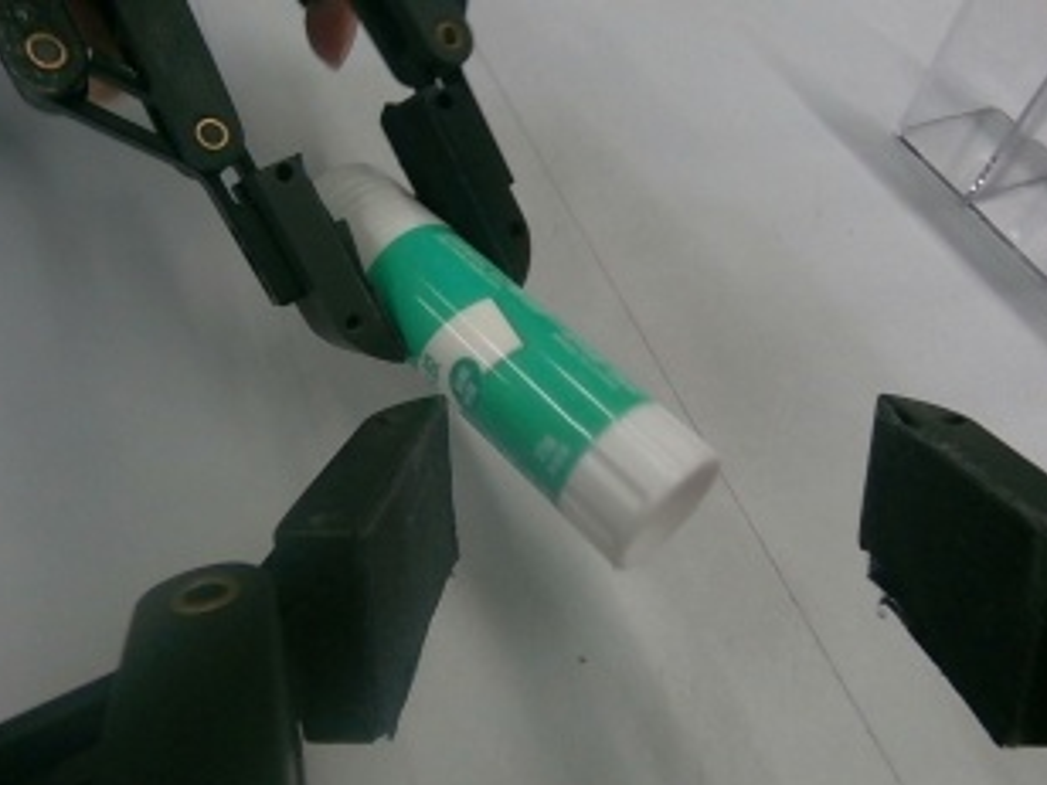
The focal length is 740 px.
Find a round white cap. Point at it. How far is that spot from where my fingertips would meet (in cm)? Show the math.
Where the fingertips would meet: at (652, 450), depth: about 11.2 cm
Round white cap: at (647, 467), depth: about 11.5 cm
Ahead = object depth - fingertip depth = 11.5 - 11.2 = 0.3 cm
Right of the fingertips: about 0.0 cm
Down from the fingertips: about 0.3 cm
Distance = sqrt(ahead^2 + right^2 + down^2) = sqrt(0.3^2 + 0.0^2 + 0.3^2) = 0.4 cm
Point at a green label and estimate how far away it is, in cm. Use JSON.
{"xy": [542, 395], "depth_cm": 12.0}
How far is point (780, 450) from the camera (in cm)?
19.6
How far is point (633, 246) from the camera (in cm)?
23.1
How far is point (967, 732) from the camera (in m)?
0.161
